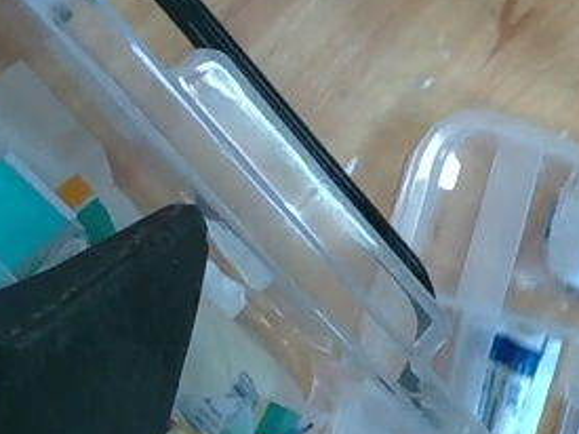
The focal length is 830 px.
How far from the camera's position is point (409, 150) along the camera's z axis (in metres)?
0.261

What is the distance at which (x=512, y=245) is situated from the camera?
0.273 m

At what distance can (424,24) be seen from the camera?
0.257 meters

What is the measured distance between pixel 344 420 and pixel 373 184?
0.072m

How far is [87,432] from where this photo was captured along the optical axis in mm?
109

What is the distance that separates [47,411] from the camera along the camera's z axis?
9.8 centimetres

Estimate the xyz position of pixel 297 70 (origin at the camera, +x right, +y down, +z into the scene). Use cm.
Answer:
(0.3, -4.4, 24.8)

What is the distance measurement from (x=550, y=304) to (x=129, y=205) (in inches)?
5.85

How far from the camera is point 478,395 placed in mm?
249

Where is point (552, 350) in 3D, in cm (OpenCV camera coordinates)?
(8.2, 4.2, 25.2)

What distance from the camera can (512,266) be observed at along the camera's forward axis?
10.77 inches

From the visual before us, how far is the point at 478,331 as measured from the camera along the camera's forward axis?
0.855 feet

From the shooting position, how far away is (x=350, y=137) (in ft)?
0.837

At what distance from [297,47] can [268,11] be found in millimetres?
14

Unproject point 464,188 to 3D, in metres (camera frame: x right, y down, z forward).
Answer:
(0.057, -0.009, 0.266)
